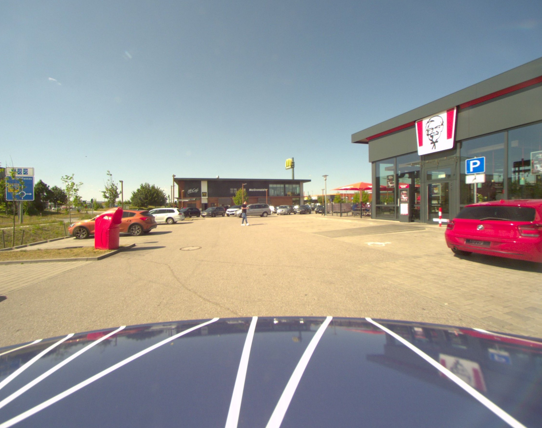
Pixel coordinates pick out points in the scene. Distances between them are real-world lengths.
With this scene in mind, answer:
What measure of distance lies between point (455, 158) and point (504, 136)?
6.06ft

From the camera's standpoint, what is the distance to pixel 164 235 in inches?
487

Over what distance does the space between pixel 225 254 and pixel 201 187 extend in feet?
188

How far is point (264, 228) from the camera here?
14275 millimetres

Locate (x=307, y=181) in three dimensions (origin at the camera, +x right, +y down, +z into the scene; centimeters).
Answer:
(1119, -1043, 7114)

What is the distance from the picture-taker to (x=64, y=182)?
1694 cm

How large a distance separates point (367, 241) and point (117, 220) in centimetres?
954

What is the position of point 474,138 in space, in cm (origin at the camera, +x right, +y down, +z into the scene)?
(899, -336, 1040)

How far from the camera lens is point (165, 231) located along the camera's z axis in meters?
14.4

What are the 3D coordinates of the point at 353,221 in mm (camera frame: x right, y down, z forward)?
(5652, 504, 15800)

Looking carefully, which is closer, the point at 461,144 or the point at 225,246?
the point at 225,246

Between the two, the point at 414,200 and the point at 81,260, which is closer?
the point at 81,260

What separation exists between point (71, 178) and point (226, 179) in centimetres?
4455

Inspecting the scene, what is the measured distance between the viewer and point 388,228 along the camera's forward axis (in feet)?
39.7

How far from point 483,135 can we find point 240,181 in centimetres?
5787

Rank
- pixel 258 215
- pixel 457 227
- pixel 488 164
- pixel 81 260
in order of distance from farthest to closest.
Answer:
pixel 258 215
pixel 488 164
pixel 81 260
pixel 457 227

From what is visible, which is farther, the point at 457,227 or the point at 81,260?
the point at 81,260

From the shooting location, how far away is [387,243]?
8.66 metres

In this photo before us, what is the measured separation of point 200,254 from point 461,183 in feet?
40.3

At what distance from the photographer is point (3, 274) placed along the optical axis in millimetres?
5501

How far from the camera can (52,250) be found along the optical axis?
29.2 feet

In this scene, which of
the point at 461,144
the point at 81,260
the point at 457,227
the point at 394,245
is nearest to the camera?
the point at 457,227

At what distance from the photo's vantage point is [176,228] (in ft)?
54.9
